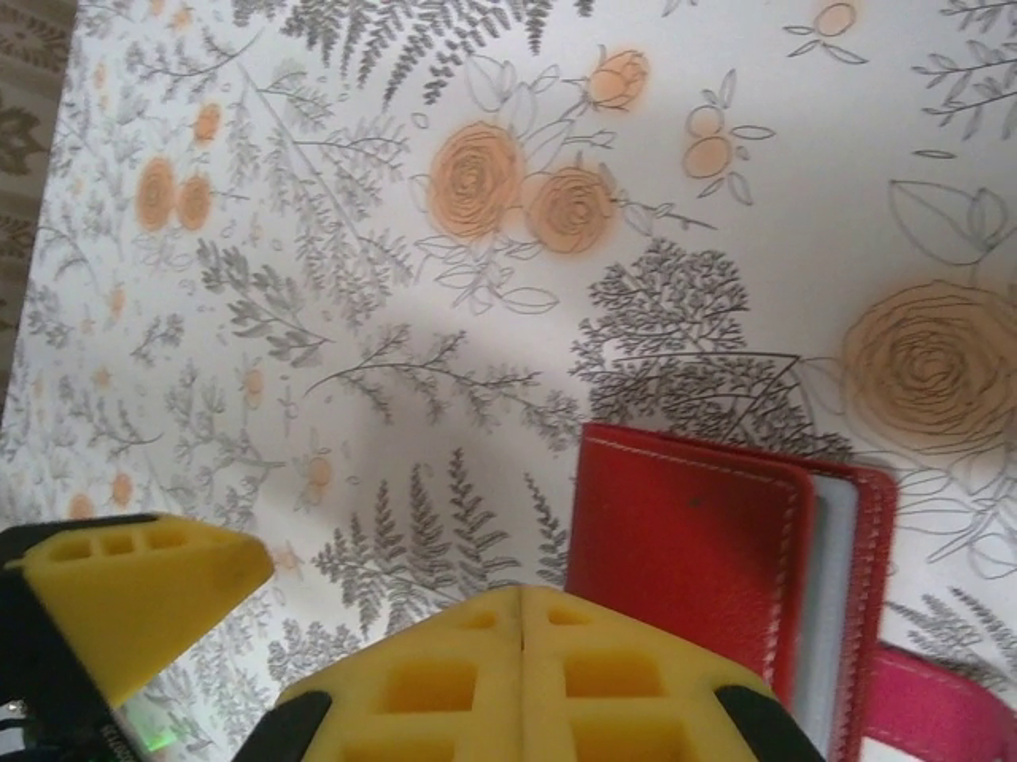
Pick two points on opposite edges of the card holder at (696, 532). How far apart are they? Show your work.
Physical size ≈ 7.3 cm
Edge pixels: (569, 567), (877, 619)
Apparent size = √((877 - 569)² + (619 - 567)²) = 312 px
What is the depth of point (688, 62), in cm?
17.2
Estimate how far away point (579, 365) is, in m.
0.189
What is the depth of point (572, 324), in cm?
19.0
